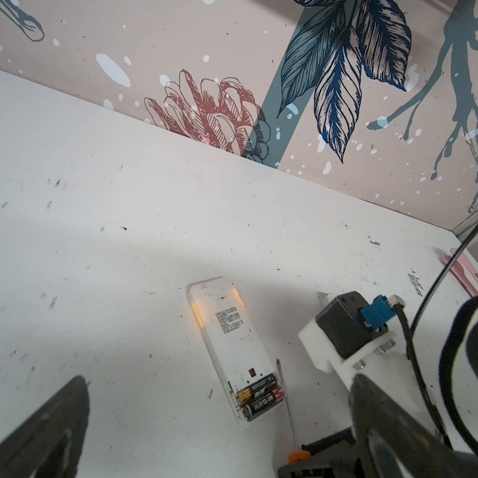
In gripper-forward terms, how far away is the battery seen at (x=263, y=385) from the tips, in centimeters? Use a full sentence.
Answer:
The approach depth from the fingertips to the battery seen at (x=263, y=385) is about 10.0 cm.
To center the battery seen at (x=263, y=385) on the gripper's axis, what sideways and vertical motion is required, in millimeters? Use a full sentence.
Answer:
It's 44 mm right and 140 mm down in the gripper's frame.
